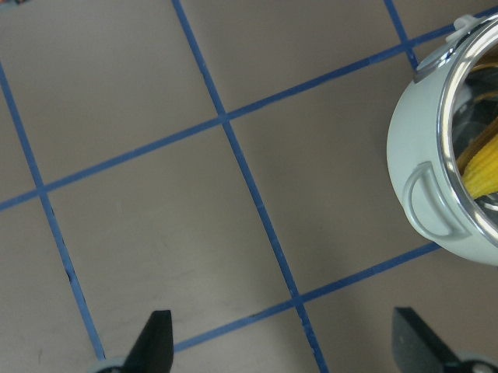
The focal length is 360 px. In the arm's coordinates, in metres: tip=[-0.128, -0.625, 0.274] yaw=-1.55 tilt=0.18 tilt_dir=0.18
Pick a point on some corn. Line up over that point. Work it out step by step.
Corn: pixel (479, 178)
Where the gripper would land: (268, 252)
Offset right in the picture ≈ 0.207 m
Offset up in the picture ≈ 0.078 m
Picture right, in the arm's axes = (cos(yaw), sin(yaw)) = (cos(-1.55), sin(-1.55)) = (0.021, -1.000)
Picture up, in the arm's axes = (-sin(yaw), cos(yaw)) = (1.000, 0.021)
Move = offset right * picture right + offset up * picture up = 0.207 * (0.021, -1.000) + 0.078 * (1.000, 0.021) = (0.082, -0.205) m
Goal = tip + move = (-0.128, -0.625) + (0.082, -0.205) = (-0.046, -0.830) m
Distance to move = sqrt(0.082^2 + (-0.205)^2) = 0.221 m
Lined up already (within 0.02 m)? 0.221 >= 0.02, so no
